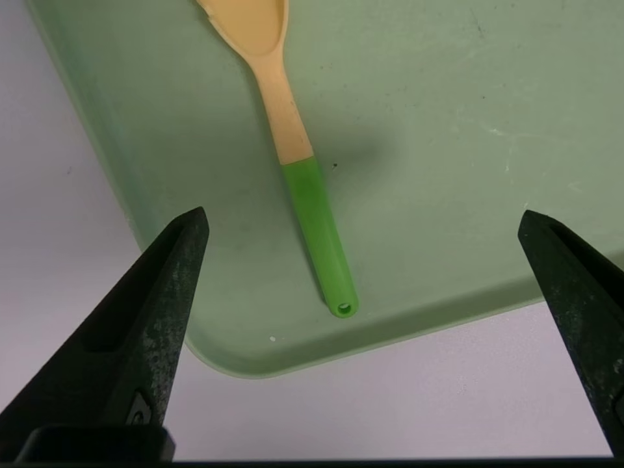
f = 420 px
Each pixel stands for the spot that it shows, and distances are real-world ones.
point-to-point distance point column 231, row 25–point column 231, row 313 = 123 mm.
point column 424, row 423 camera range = 226 mm.
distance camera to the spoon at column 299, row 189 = 171 mm.
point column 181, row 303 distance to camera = 100 mm.
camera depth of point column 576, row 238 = 102 mm.
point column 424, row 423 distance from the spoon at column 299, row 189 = 149 mm.
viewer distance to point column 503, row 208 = 188 mm.
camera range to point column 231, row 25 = 153 mm.
